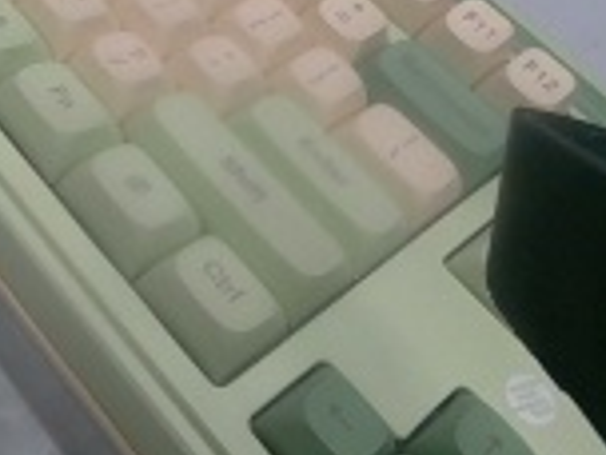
**Question:** How far is the surface at [436, 269] from where the picture was taken? A rough figure will do.
**Answer:** 18 cm

**Question:** Compute the depth of the surface at [516, 237] in camera coordinates. A rough figure will do.
**Answer:** 10 cm

**Question:** I need to know which is nearer the camera, the surface at [253, 405] or the surface at [316, 161].
**Answer:** The surface at [253, 405]

**Question:** The surface at [101, 409] is how far from the camera? A rough figure will do.
**Answer:** 15 cm

**Question:** How far back from the lens is the surface at [440, 393]? A rough figure will do.
**Answer:** 16 cm

**Question:** What's the z-distance of the surface at [157, 249] from the camera? A rough figure will do.
**Answer:** 15 cm

**Question:** how far between the surface at [516, 237] and the surface at [157, 249]
A rough figure will do.
**Answer:** 7 cm

